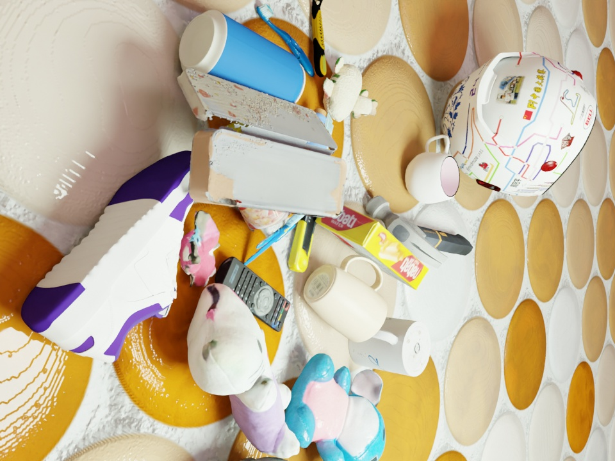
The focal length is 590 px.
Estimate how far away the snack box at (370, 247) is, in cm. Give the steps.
Edges: (322, 217), (419, 284)
Real size ≈ 17.4 cm
Size in the image = √((419 − 322)² + (284 − 217)²) = 118 px
Depth = focal length × real size / size in the image = 590 × 17.4 / 118 = 87.0 cm
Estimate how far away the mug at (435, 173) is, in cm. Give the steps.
Edges: (432, 136), (432, 203)
Real size ≈ 11.7 cm
Size in the image = 203 − 136 = 67 px
Depth = focal length × real size / size in the image = 590 × 11.7 / 67 = 103.0 cm
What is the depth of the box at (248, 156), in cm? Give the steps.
Edges: (190, 164), (345, 164)
Real size ≈ 17.0 cm
Size in the image = 345 − 190 = 155 px
Depth = focal length × real size / size in the image = 590 × 17.0 / 155 = 64.7 cm
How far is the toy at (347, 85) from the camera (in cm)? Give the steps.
Edges: (341, 57), (341, 121)
Real size ≈ 9.5 cm
Size in the image = 121 − 57 = 64 px
Depth = focal length × real size / size in the image = 590 × 9.5 / 64 = 87.6 cm
